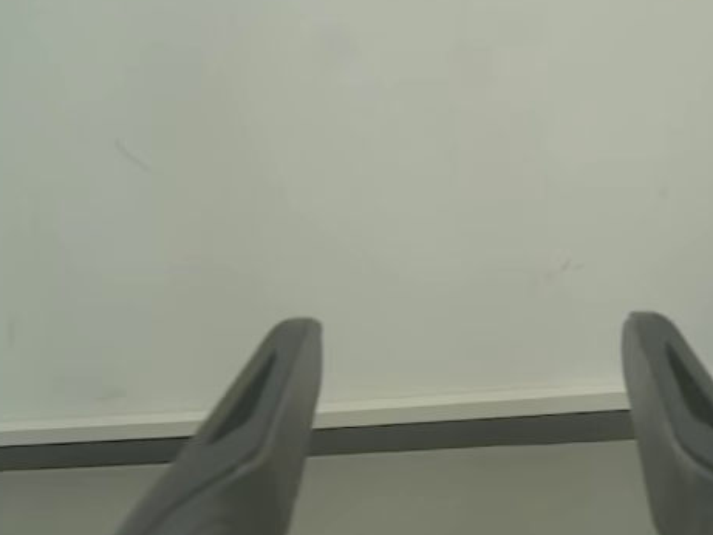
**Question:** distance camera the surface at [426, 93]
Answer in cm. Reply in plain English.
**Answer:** Close to 66.6 cm.

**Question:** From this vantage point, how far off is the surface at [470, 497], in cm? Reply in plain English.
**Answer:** Around 77.9 cm.

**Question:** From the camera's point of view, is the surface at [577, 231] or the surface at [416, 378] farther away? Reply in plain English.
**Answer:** Farther: the surface at [416, 378]

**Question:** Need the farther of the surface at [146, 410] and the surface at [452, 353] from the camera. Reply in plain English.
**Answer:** The surface at [146, 410] is further away.

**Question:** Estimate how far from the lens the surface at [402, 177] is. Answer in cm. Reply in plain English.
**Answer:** It's about 70.6 cm away.

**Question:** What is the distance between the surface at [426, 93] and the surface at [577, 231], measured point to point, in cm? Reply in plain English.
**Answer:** Around 18.7 cm, point to point.

